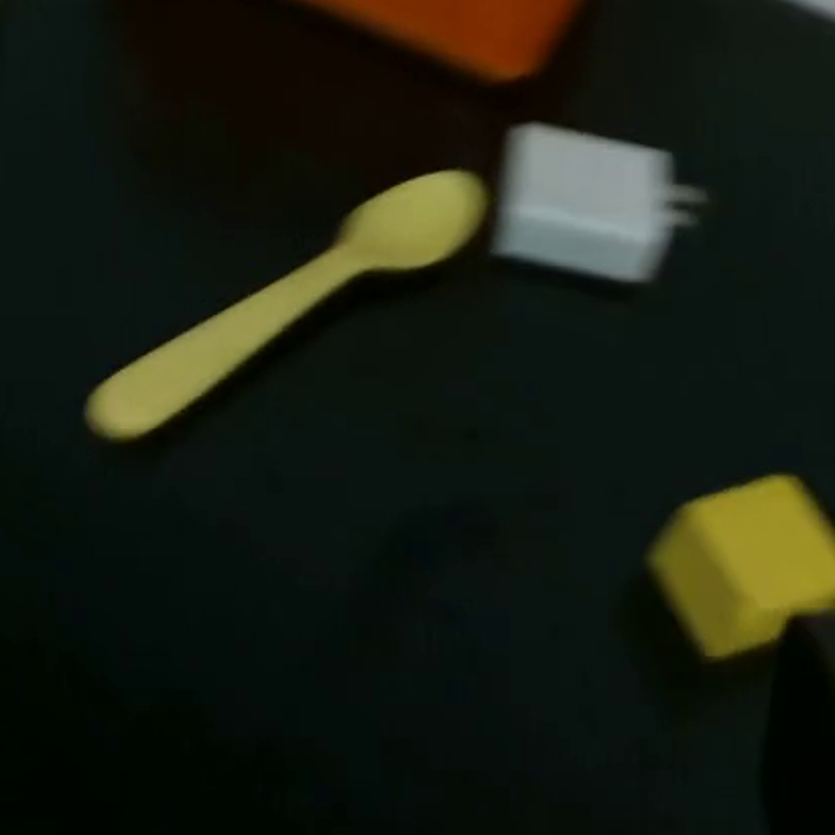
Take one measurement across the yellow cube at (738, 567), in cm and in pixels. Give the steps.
Real size ≈ 5.2 cm
Edges: (671, 603), (826, 521)
Size in the image = √((826 − 671)² + (603 − 521)²) = 175 px
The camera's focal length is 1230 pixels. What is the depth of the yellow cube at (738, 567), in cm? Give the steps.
Distance from the camera = focal length × real size / size in the image = 1230 × 5.2 / 175 = 36.5 cm
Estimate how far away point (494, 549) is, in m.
0.384
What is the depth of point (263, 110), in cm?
47.6
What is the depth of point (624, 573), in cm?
38.8
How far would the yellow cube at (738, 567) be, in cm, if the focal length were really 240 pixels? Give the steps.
Distance from the camera = focal length × real size / size in the image = 240 × 5.2 / 175 = 7.1 cm
